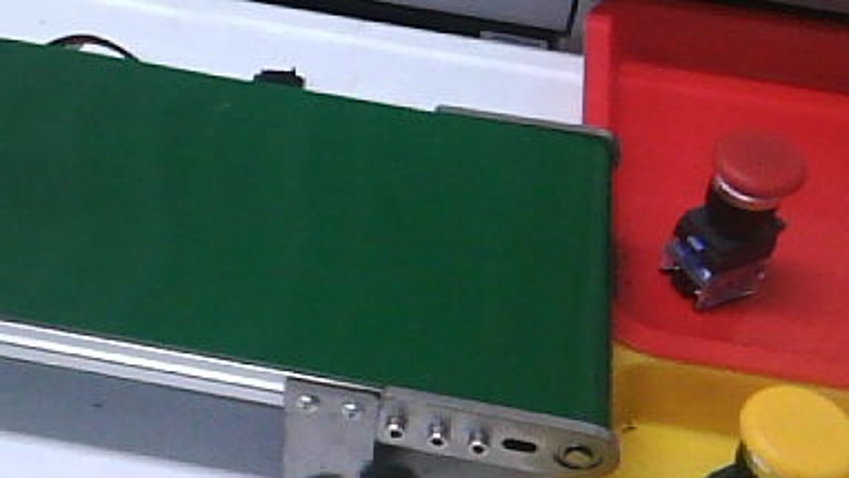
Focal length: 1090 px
> From where this photo was taken, how far away is the red button in cm? Return JSON.
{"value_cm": 44.3}
> Any idea how wide the red button is in cm? Return JSON.
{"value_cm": 3.5}
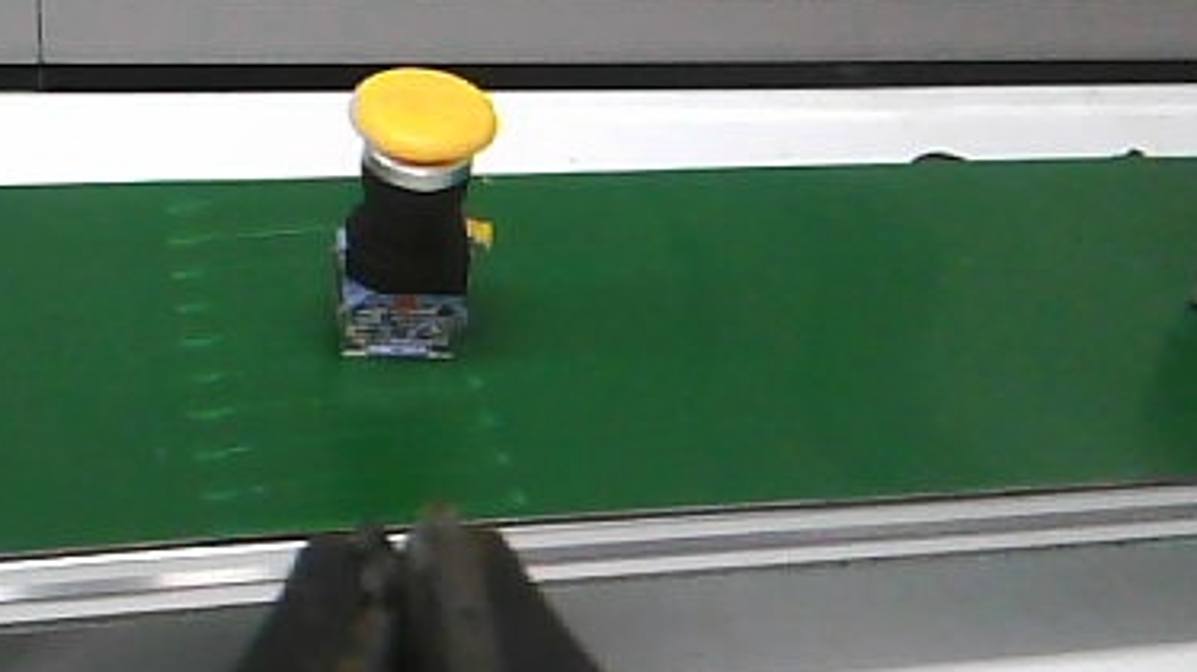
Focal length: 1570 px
> From where this photo was taken, how far away is the yellow button in cm? Return JSON.
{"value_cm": 39.6}
> Any idea how wide the yellow button is in cm? Return JSON.
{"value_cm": 3.6}
